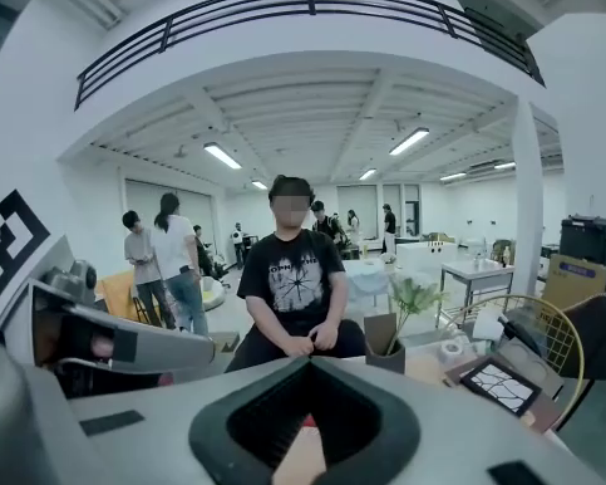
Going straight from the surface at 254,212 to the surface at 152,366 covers 5167 millimeters.
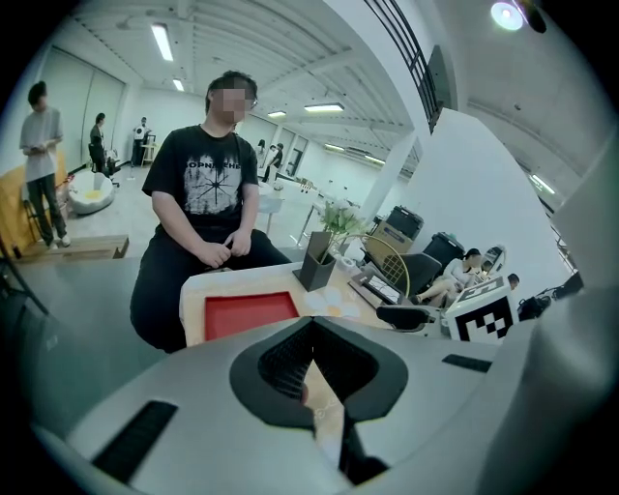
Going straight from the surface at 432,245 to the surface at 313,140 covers 5314 millimeters.
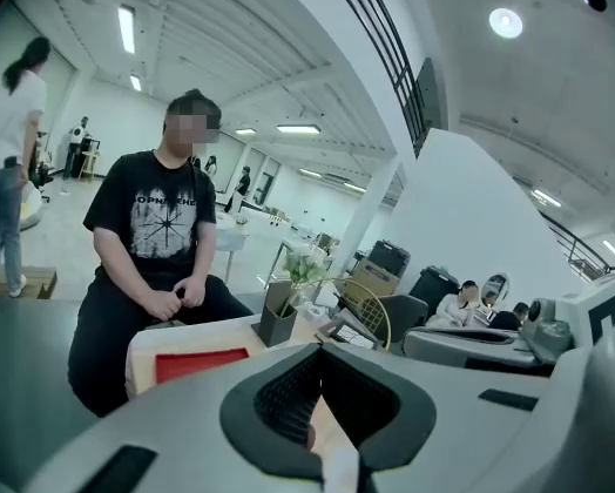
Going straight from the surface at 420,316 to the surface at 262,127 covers 5198 millimeters.
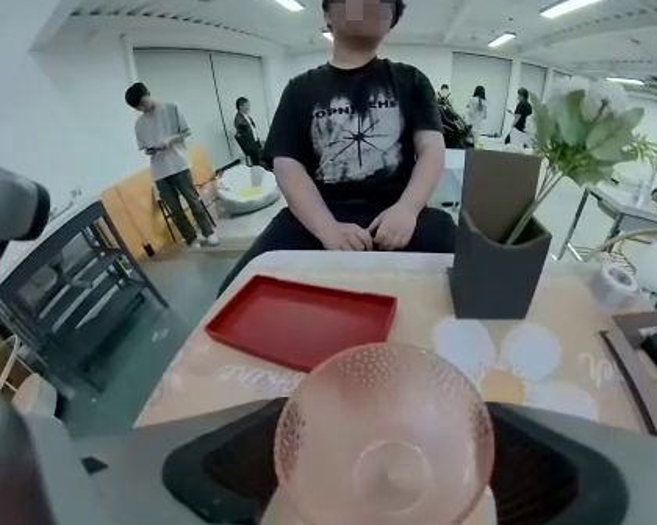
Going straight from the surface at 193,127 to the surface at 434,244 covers 4015 millimeters.
